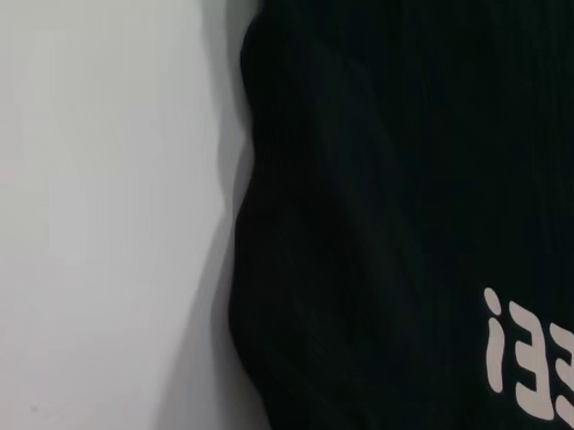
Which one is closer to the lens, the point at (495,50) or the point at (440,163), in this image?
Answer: the point at (440,163)
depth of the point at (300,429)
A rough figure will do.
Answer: 0.21 metres
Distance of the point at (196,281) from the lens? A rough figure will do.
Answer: 0.21 metres
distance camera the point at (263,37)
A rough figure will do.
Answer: 0.26 metres
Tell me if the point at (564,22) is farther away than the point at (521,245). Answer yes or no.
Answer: yes
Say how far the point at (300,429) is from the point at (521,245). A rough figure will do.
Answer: 0.21 metres
